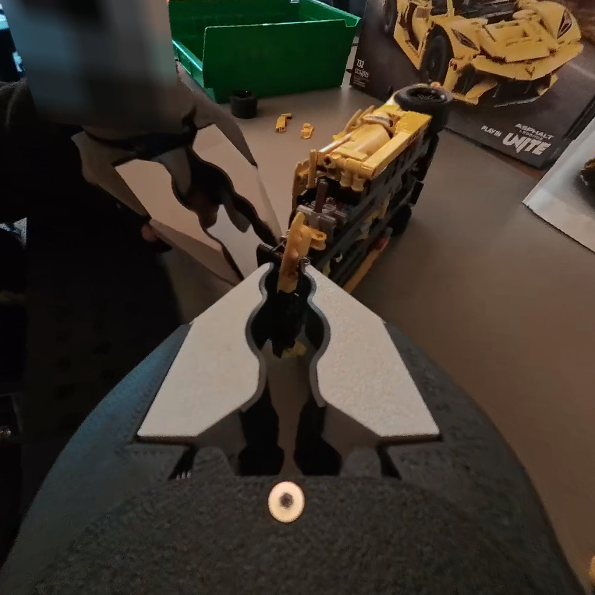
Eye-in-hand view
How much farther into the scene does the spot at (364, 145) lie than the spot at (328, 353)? About 4.0 inches
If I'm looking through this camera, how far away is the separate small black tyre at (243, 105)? About 18.2 inches
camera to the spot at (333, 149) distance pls About 7.1 inches
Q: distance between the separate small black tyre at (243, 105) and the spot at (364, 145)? About 14.6 inches
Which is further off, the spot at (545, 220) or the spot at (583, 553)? The spot at (545, 220)
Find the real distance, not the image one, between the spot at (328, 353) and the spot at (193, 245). About 4.6 inches
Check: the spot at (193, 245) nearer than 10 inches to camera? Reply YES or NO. YES
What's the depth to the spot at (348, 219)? About 7.0 inches
